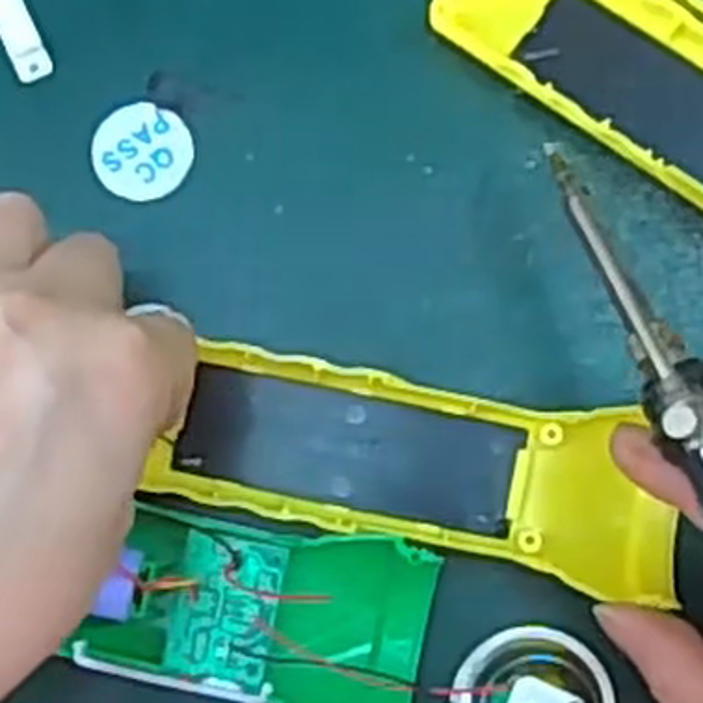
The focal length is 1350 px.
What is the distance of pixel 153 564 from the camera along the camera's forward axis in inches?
13.60

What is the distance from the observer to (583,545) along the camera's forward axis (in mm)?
369

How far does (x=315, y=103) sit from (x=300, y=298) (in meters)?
0.056

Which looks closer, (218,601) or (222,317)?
(218,601)

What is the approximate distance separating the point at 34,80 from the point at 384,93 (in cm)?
9.9

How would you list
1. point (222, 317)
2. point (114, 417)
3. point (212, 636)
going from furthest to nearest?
point (222, 317), point (212, 636), point (114, 417)

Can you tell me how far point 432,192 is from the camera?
15.11 inches

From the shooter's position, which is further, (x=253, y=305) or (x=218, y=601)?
(x=253, y=305)

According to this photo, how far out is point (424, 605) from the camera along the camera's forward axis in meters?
0.366

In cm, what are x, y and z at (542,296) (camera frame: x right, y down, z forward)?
(5.4, -1.6, 38.4)

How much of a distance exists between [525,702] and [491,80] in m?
0.172

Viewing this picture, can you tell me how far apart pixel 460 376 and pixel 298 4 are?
0.117m

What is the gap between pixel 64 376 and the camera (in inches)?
10.88

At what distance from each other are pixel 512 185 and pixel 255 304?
81 mm

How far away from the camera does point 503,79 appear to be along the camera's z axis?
15.09 inches

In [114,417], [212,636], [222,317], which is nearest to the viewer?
[114,417]

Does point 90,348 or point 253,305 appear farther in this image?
point 253,305

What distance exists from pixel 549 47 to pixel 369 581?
0.158 m

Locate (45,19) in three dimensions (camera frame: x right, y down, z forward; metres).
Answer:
(-0.087, -0.094, 0.382)

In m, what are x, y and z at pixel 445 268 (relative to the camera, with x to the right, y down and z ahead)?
(0.027, -0.024, 0.383)

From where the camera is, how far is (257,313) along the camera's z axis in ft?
1.247

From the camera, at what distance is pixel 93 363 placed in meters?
0.278

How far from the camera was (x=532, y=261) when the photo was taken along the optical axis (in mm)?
383
